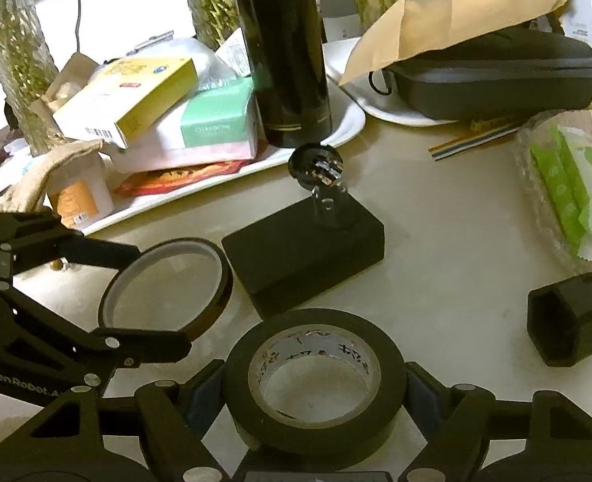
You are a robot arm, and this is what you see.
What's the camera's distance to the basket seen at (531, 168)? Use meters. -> 0.238 meters
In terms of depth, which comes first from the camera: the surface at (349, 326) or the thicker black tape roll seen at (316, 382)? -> the surface at (349, 326)
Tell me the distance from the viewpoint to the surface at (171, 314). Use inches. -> 9.1 inches
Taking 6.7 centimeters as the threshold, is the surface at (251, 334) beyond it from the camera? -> yes
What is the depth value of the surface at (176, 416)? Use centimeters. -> 7.7 centimeters
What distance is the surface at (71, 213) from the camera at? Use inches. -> 11.0 inches
